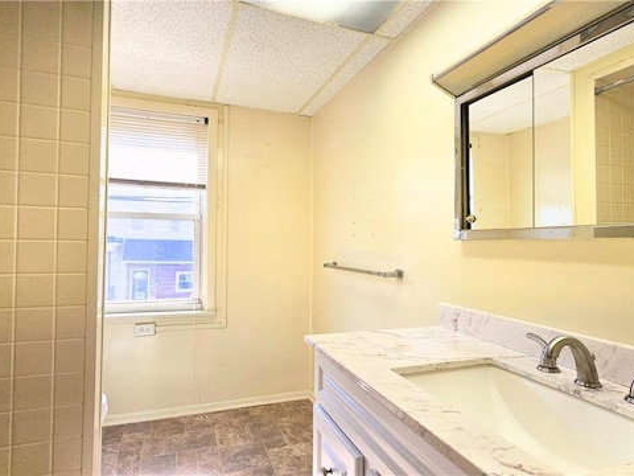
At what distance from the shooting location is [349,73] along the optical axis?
2.24m

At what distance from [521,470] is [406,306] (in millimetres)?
1212

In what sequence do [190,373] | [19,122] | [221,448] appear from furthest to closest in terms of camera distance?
[190,373] > [221,448] > [19,122]

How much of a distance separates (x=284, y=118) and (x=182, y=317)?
1701mm

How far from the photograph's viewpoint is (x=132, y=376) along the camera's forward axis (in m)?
2.56

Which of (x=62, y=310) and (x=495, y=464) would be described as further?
(x=62, y=310)

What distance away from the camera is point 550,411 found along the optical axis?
35.2 inches

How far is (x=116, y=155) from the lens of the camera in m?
2.55

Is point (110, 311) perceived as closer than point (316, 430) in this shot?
No

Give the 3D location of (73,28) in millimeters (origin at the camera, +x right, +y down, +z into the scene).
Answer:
(-733, -631, 1125)

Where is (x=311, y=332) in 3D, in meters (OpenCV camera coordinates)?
(-0.04, 0.76, 2.96)

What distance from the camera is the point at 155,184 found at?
2645mm

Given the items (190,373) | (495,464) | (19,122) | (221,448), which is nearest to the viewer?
(495,464)

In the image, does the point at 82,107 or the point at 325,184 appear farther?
the point at 325,184

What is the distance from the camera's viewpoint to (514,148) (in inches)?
49.1

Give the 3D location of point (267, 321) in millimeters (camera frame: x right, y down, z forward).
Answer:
(-383, 652, 2877)

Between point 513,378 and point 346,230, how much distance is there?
4.86ft

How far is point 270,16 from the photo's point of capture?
66.8 inches

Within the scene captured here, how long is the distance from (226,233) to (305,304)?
33.2 inches

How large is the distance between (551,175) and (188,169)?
2.34 meters

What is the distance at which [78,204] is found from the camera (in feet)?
3.71

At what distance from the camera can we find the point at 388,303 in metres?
1.89

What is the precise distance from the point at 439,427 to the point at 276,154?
2.52 metres
